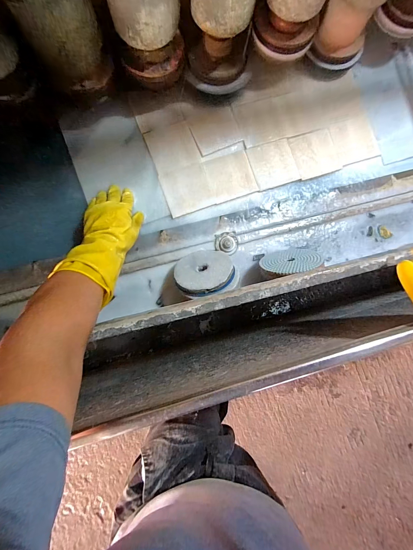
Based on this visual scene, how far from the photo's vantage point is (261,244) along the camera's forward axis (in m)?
0.558

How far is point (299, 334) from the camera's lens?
1.677 feet

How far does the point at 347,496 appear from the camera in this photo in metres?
1.049

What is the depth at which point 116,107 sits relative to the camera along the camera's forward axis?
1.712ft

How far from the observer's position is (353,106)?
0.557m

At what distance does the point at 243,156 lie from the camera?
54.7 centimetres

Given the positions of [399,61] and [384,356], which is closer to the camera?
[399,61]

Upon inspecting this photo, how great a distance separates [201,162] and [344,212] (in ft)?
1.074

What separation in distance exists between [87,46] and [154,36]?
103mm

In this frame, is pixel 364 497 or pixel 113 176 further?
pixel 364 497

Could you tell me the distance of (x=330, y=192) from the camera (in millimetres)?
562

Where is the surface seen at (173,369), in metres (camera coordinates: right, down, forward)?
(-0.066, 0.189, 0.520)

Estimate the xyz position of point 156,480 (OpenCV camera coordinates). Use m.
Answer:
(-0.087, 0.356, 0.450)

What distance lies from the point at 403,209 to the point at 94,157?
0.670 metres

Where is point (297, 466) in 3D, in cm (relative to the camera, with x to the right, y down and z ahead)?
(37.2, 78.3, 106.0)

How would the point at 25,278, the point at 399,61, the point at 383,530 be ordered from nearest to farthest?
1. the point at 25,278
2. the point at 399,61
3. the point at 383,530

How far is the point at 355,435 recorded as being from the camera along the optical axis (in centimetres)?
109.8

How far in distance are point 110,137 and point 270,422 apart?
1156 millimetres

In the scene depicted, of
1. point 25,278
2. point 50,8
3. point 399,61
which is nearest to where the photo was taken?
point 50,8

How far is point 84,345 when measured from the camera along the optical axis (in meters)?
0.307

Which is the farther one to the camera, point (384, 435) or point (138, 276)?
point (384, 435)

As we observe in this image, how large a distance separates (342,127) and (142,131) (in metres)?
0.423

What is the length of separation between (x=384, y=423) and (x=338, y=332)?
100.6 cm
